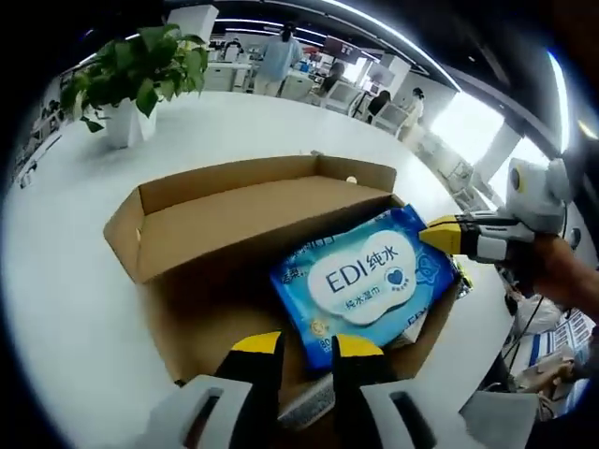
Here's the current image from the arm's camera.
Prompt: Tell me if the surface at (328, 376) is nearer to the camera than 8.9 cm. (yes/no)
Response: no

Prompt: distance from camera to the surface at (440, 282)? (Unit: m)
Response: approximately 0.163 m

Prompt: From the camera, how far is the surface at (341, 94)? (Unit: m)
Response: approximately 1.849 m

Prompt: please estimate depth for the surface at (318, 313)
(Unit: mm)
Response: approximately 154 mm

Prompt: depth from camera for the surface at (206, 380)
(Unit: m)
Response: approximately 0.051 m

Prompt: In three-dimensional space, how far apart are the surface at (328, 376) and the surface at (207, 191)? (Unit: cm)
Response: approximately 25.4 cm

